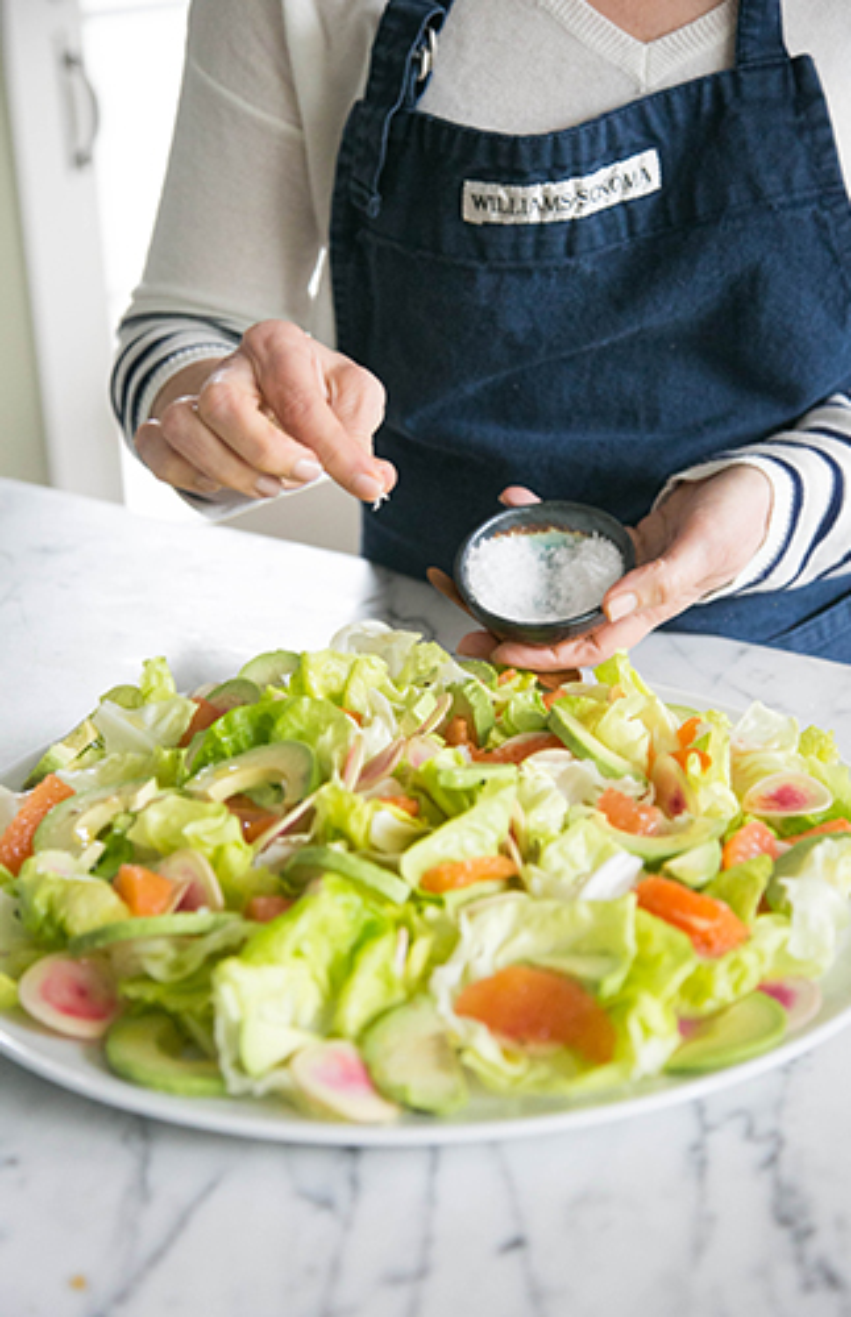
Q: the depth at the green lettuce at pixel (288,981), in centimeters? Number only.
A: 69.6
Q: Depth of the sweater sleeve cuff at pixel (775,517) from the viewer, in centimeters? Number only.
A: 101.8
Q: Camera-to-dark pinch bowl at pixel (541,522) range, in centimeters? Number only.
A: 102.7
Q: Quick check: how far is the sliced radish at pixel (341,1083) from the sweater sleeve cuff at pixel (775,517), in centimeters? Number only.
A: 46.7
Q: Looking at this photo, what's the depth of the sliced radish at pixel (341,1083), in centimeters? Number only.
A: 67.9
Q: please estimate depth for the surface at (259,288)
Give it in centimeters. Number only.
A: 119.4
